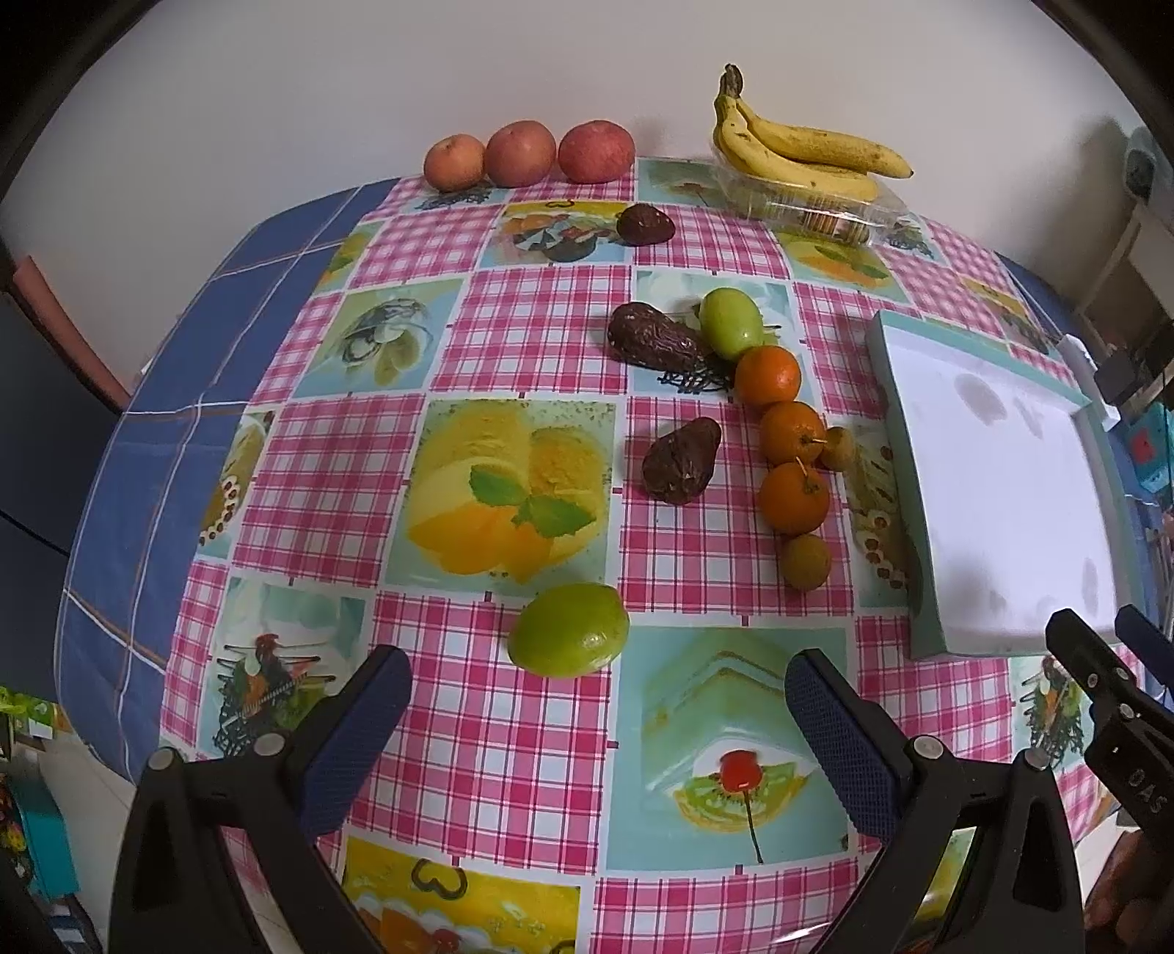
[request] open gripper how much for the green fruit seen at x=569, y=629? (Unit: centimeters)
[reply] 5.1 cm, roughly.
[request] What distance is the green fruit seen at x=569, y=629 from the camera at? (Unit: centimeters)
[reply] Depth: 16.8 cm.
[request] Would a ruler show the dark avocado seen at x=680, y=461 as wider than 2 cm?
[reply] Yes
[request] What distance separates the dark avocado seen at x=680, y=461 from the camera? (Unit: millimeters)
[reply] Approximately 199 mm.
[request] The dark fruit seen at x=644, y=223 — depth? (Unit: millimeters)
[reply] Depth: 280 mm.
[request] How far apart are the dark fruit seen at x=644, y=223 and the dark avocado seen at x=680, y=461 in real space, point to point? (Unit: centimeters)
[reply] About 20.8 cm apart.
